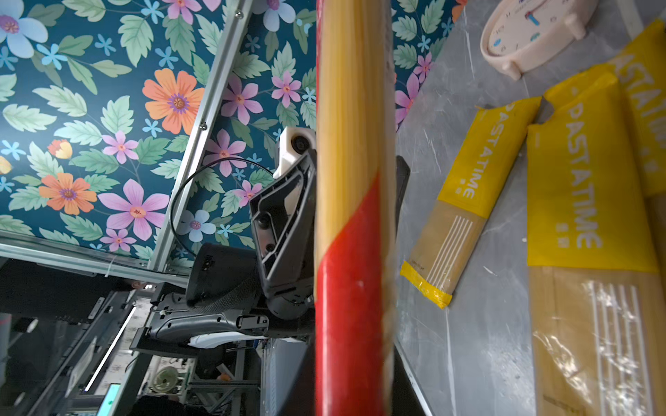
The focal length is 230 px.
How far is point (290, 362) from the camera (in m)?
0.642
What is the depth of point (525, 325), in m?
0.240
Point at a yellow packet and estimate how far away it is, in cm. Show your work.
Pixel: (433, 267)
Opposite edges: (445, 181), (494, 204)
Size in the image = √((494 − 445)² + (204 − 181)²) = 54 px
True size ≈ 7.5 cm
Distance from the camera = focal length × true size / size in the image = 230 × 7.5 / 54 = 31.9 cm
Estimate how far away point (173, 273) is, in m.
0.592
